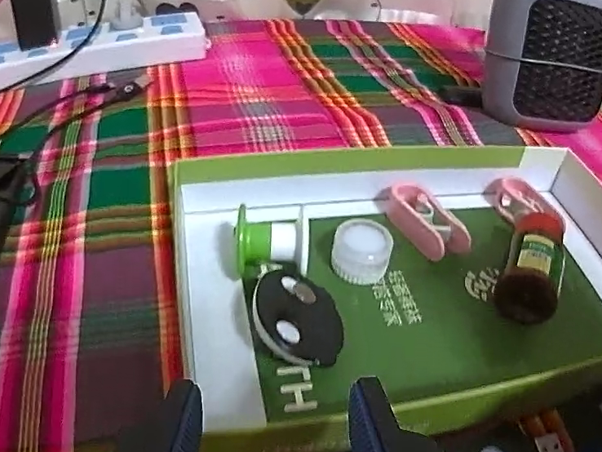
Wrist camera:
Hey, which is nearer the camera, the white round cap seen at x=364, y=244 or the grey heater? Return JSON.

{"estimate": "white round cap"}

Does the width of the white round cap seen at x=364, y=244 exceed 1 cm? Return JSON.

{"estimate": true}

